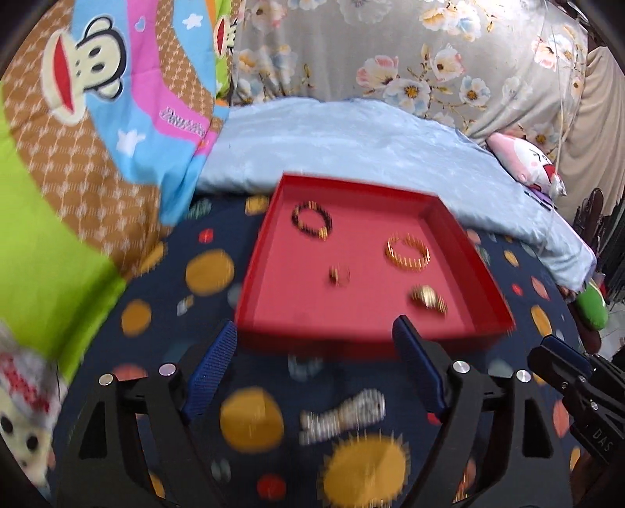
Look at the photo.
point (440, 99) depth (from camera) (cm): 81.8
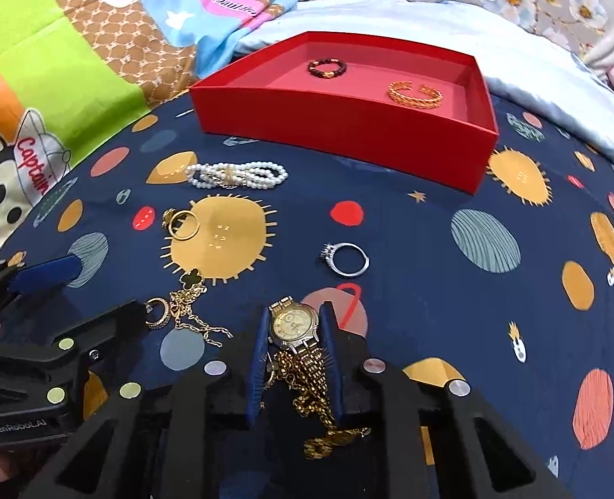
point (412, 243) depth (from camera) (cm): 14.7
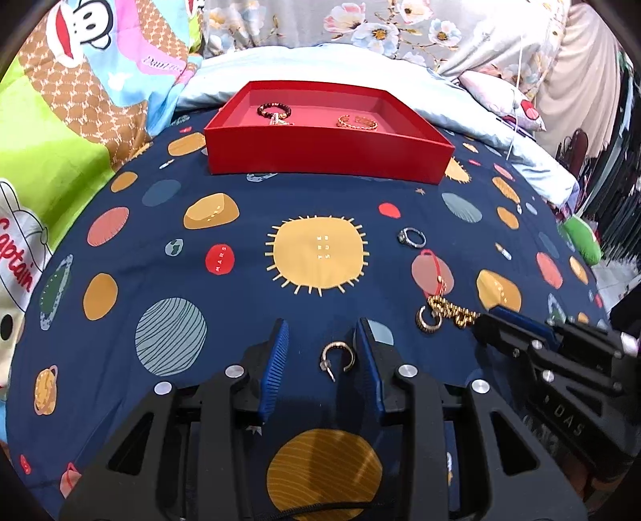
point (362, 124) depth (from camera) (cm): 32.9
